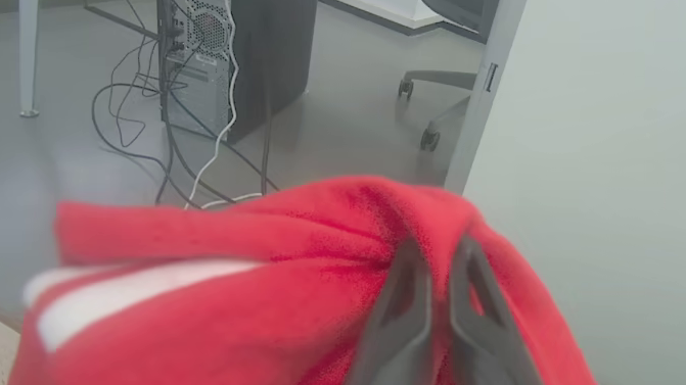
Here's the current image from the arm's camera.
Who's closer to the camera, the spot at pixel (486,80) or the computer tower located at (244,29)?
The spot at pixel (486,80) is nearer.
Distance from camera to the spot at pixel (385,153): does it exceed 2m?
no
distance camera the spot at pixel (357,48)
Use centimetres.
Approximately 235.2cm.
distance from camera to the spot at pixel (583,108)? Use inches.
It's about 22.1in away.
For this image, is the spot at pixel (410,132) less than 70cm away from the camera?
no
